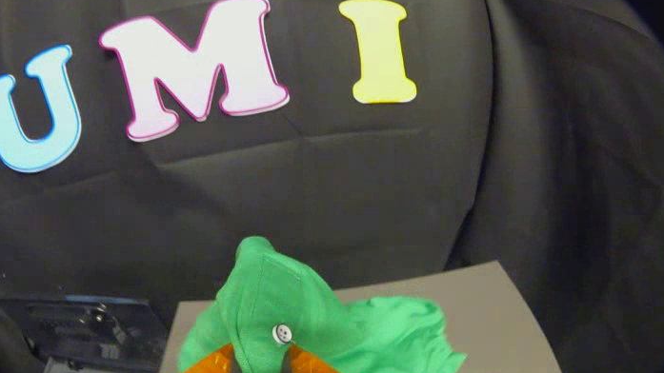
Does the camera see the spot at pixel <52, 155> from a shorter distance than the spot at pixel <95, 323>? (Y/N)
N
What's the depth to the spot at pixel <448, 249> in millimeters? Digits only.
977
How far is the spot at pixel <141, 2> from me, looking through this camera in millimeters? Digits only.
443
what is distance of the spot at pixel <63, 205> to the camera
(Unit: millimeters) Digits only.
552
